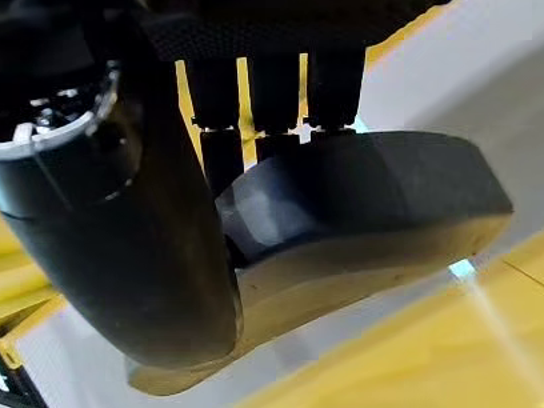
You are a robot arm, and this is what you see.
From where this photo was taken, how far away is pixel (170, 140)?
=> 0.060 meters.
What's the distance to pixel (192, 290) from the camera position?
=> 0.072 meters.
Estimate the depth separation of pixel (474, 159) relative to pixel (108, 244).
=> 0.064 meters.
